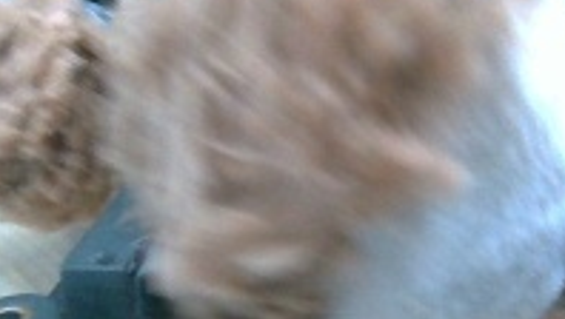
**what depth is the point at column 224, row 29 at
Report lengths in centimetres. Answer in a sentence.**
That's 7 cm.

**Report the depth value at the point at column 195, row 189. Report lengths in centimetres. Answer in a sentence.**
It's 7 cm away.

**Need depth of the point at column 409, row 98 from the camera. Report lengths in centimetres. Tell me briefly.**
About 6 cm.

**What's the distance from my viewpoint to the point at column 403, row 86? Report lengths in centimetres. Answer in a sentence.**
I'd say 6 cm.

